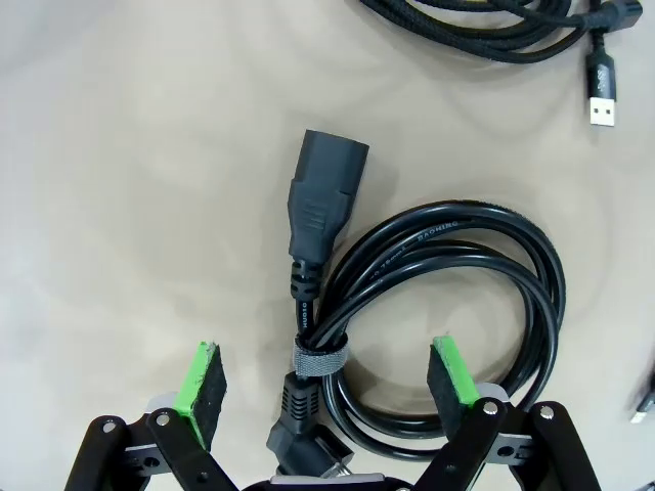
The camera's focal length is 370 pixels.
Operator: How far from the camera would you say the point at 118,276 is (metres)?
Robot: 0.147
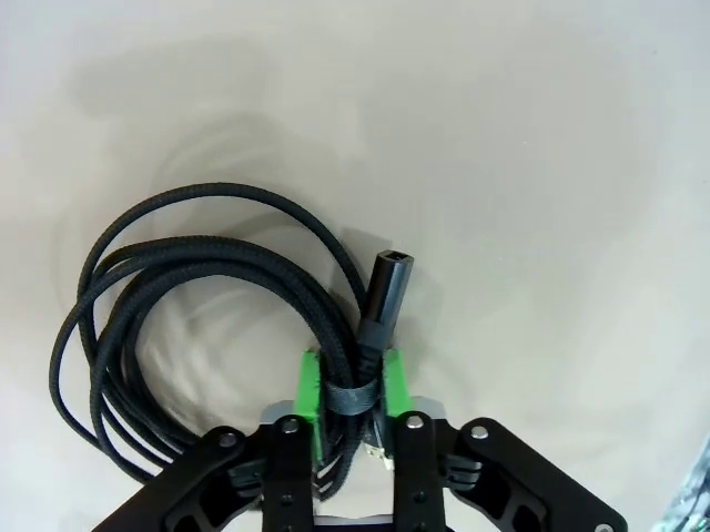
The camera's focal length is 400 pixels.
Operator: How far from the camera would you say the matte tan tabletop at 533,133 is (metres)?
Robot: 0.133
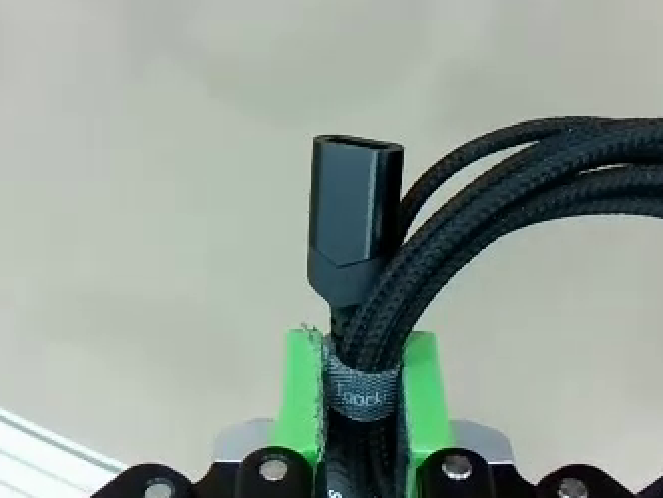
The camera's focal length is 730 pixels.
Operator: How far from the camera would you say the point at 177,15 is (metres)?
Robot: 0.303
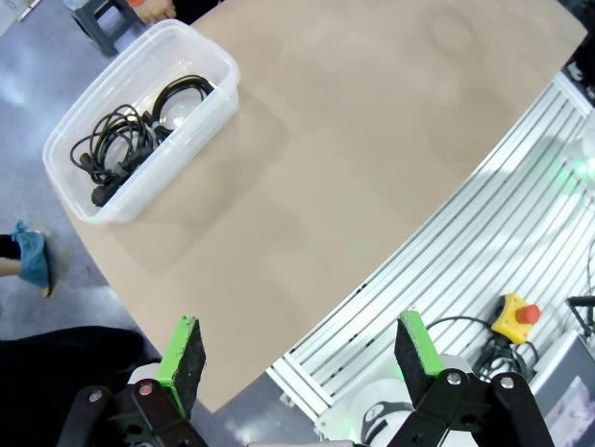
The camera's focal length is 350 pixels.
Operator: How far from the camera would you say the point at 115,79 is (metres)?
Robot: 0.514
